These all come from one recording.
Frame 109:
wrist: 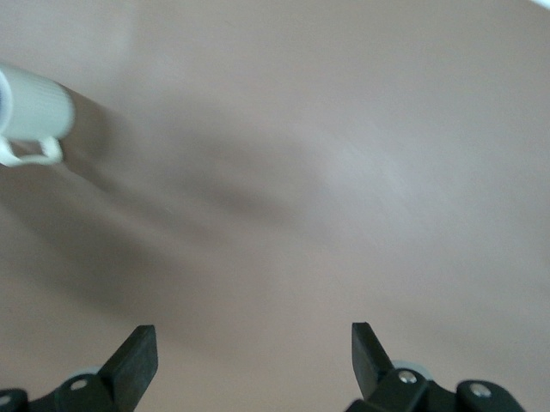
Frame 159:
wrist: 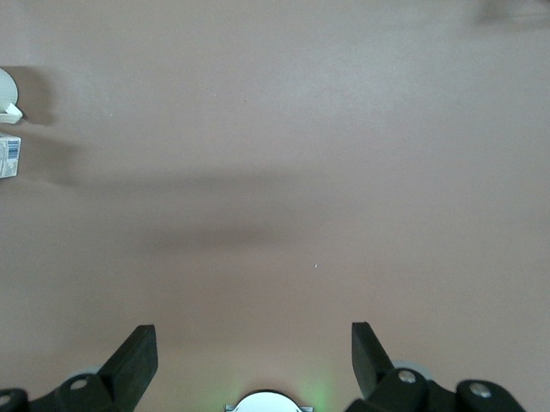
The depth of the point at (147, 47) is 535 millimeters.
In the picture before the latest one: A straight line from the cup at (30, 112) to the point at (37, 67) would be 95 millimeters long.
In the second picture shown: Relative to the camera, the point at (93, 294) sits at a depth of 658 millimeters.
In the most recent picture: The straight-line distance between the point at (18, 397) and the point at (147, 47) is 556 millimeters.
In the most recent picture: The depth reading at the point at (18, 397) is 97 millimeters.
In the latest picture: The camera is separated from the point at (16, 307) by 676 millimeters.
